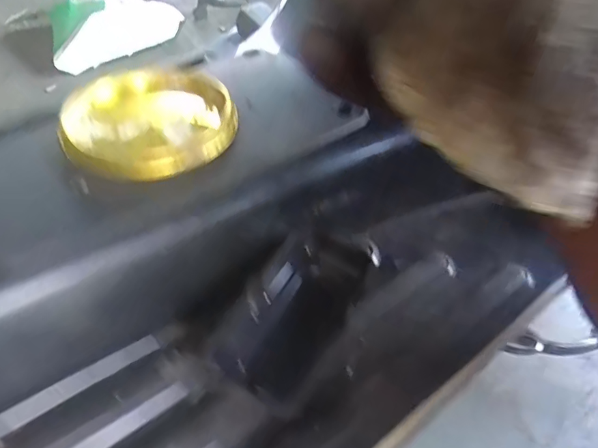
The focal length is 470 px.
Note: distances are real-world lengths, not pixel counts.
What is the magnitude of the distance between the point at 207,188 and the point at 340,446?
0.150m

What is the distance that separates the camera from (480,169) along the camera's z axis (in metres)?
0.122

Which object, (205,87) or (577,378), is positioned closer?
(205,87)

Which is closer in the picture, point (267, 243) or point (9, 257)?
point (9, 257)

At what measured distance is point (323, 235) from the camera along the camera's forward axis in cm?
27.9

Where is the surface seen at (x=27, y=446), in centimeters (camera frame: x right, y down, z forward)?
(-12.7, 10.4, 22.3)

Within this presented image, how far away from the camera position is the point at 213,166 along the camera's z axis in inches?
10.59

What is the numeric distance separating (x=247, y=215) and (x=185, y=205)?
0.035 m

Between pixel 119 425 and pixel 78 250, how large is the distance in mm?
86

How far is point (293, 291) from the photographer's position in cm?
27.2

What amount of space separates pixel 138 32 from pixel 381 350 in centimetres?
150.3

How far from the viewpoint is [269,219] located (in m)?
0.273

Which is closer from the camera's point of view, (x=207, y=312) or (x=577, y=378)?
(x=207, y=312)

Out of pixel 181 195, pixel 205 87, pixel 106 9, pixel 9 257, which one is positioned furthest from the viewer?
pixel 106 9

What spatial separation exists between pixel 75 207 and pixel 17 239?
30 millimetres

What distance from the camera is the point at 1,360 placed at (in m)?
0.216

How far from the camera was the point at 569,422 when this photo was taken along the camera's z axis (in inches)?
25.13

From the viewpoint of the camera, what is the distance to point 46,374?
0.231m

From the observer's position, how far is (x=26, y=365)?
223mm

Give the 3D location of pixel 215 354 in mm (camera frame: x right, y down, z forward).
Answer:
(-44, 68, 249)

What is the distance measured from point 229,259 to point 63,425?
11.4 centimetres

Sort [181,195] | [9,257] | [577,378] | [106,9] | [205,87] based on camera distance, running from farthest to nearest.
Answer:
[106,9], [577,378], [205,87], [181,195], [9,257]

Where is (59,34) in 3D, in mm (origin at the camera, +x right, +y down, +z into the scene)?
(-682, -538, 1348)
